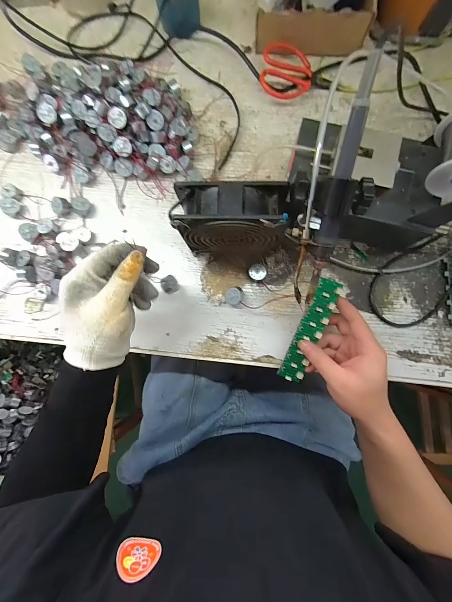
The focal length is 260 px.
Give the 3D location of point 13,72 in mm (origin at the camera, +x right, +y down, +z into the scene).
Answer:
(-333, -359, 402)

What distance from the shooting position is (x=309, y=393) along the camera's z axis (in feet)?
1.48

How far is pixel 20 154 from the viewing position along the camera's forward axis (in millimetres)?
395

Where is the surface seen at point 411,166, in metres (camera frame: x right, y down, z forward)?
(0.224, -0.162, 0.310)

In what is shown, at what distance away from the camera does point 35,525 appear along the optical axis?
0.797 feet

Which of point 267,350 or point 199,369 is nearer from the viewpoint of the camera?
point 267,350

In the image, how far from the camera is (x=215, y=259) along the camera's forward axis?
37.3cm

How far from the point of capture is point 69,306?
241mm

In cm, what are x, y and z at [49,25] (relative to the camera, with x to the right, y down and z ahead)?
(-28.4, -44.3, 41.2)

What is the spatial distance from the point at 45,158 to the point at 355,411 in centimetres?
53.2

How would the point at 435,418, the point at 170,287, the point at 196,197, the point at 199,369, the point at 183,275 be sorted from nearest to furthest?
the point at 196,197
the point at 170,287
the point at 183,275
the point at 199,369
the point at 435,418

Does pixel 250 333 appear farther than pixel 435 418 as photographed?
No

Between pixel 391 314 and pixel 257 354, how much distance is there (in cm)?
19.3

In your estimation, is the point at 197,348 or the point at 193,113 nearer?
the point at 197,348

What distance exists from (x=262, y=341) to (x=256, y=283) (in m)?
0.08

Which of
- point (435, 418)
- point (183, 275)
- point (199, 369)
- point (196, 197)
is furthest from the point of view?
point (435, 418)

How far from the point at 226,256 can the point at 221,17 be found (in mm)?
400

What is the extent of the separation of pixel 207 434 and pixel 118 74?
1.837 ft

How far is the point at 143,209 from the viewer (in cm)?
38.6

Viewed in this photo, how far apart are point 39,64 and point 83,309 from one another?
1.451 ft

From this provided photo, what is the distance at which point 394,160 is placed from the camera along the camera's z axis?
0.915ft

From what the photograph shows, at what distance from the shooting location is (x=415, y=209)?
29.9 cm

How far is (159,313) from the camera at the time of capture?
366mm
